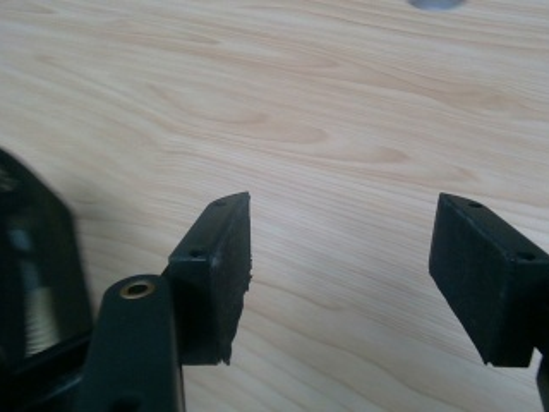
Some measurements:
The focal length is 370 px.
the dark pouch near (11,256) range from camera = 16.0 cm.
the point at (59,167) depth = 24.9 cm.
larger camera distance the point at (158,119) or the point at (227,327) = The point at (158,119).
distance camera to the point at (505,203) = 18.1 cm.
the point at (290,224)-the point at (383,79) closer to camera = The point at (290,224).
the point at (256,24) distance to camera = 29.5 cm.
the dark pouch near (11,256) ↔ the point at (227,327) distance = 12.4 cm.
